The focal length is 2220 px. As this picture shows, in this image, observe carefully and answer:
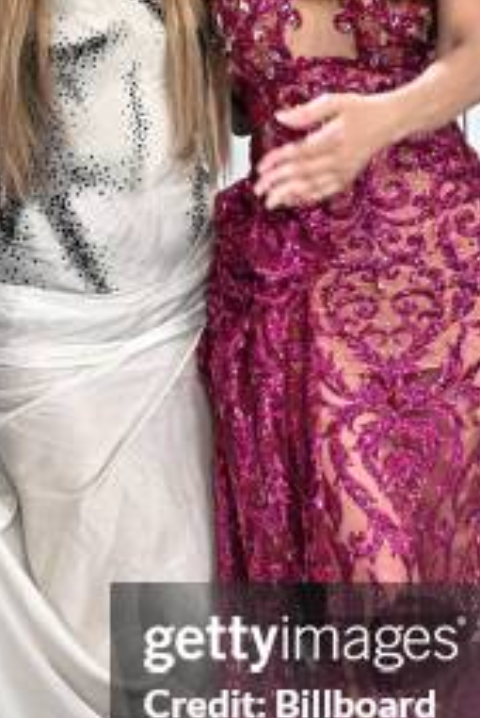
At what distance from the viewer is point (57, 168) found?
9.24 ft

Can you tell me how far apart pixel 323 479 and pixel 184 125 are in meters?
0.49

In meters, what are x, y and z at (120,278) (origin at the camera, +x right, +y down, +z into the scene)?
(-0.16, -0.10, 2.89)

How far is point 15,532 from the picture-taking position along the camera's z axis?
115 inches

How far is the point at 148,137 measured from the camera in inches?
111

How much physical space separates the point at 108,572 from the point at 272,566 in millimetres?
228

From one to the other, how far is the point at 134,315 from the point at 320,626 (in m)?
0.47

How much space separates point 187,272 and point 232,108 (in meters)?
0.22

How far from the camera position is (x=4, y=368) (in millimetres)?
2899

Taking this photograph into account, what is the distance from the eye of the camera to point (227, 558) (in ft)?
9.47

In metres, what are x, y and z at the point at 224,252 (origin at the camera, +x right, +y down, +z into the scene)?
(-0.02, -0.14, 2.84)

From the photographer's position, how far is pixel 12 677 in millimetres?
2854

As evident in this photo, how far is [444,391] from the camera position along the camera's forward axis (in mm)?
2697

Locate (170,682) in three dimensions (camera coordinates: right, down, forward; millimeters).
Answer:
(-92, 429, 2942)

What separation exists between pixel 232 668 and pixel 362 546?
1.12 feet

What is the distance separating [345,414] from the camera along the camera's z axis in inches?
105

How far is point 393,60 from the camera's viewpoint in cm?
269

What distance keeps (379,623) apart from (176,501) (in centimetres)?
34
